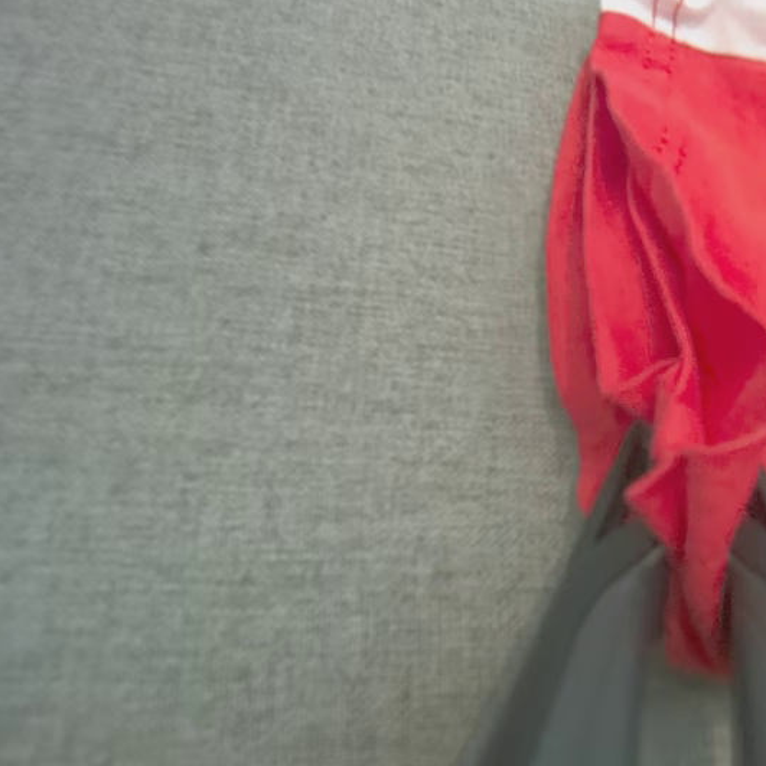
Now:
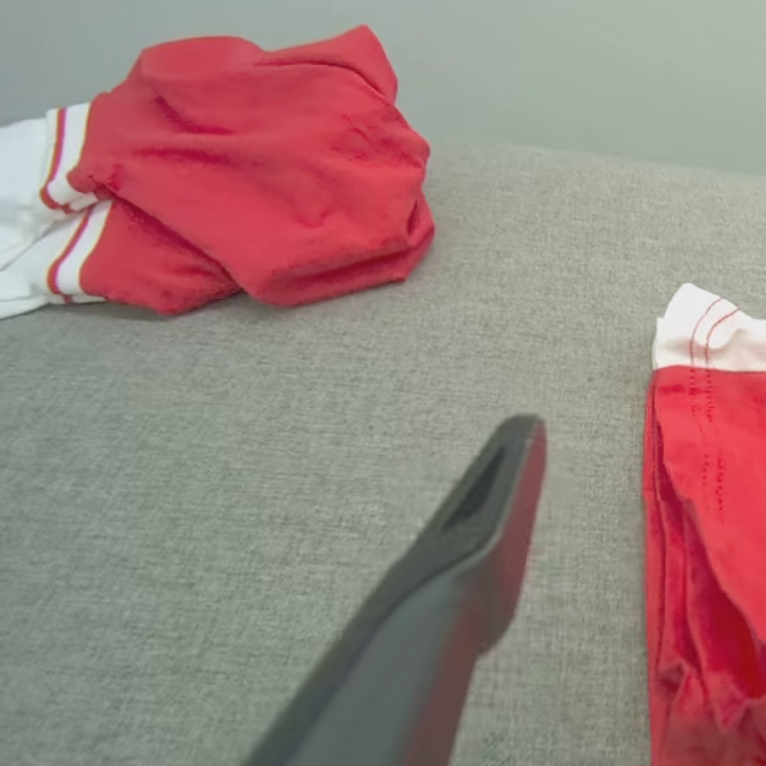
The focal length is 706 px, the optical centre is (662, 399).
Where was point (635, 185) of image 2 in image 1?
out of view
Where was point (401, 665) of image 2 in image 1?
on the gripper
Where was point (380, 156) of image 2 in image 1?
out of view
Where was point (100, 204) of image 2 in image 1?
out of view
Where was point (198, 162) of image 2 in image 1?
out of view
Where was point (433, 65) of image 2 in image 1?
out of view
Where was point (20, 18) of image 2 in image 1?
out of view
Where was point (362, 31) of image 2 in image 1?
out of view
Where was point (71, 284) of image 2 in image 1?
out of view
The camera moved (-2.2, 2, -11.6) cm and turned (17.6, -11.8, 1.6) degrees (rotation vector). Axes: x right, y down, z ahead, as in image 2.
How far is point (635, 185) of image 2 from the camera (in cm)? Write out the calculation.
Match in image 1: out of view, so can't triangulate
Estimated depth ≈ 36.6 cm
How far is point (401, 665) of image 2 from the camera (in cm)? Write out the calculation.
Match in image 1: it moves with the camera, so can't triangulate
Estimated depth ≈ 6.5 cm
